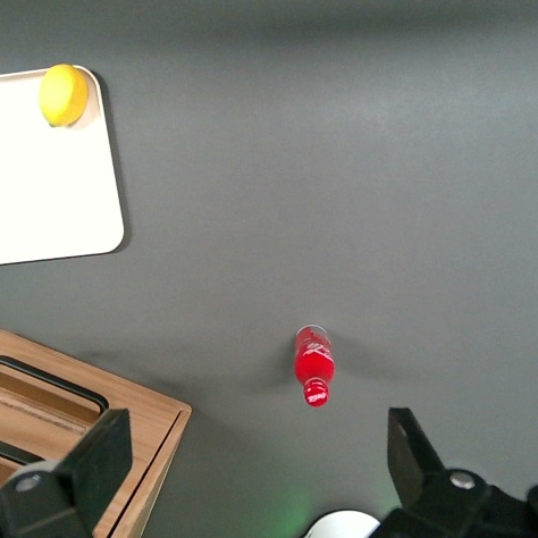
How much more forward travel do the fingers need to be level with the bottle in centimetres? A rough figure will do.
Answer: 38 centimetres
Sideways, where's the bottle compared to the fingertips in centimetres? A rough figure will do.
Answer: 5 centimetres to the right
